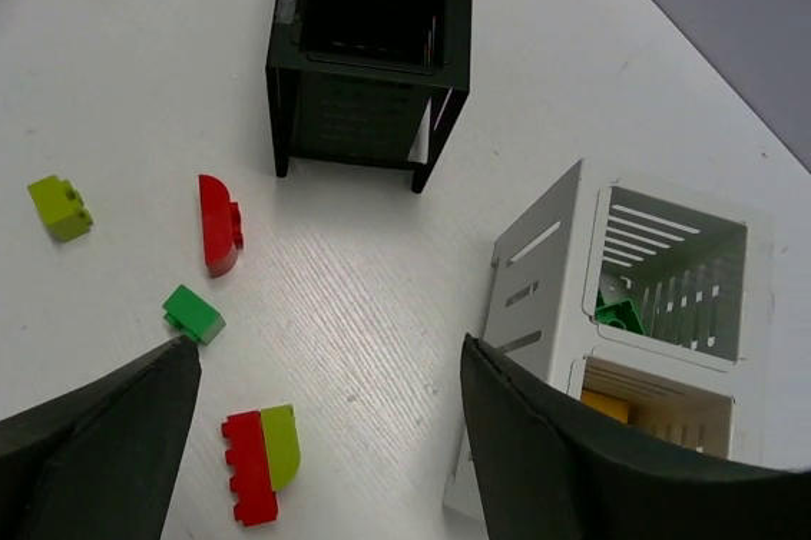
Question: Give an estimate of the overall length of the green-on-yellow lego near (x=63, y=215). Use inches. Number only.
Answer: 1.6

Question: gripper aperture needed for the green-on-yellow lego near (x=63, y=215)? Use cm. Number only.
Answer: 2.8

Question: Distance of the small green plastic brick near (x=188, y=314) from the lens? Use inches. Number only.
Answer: 13.7

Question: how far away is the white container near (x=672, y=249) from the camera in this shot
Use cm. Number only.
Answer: 32.9

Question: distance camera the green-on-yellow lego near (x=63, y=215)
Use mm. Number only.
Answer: 357

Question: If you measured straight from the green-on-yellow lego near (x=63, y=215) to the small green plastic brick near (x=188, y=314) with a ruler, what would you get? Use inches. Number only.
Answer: 4.1

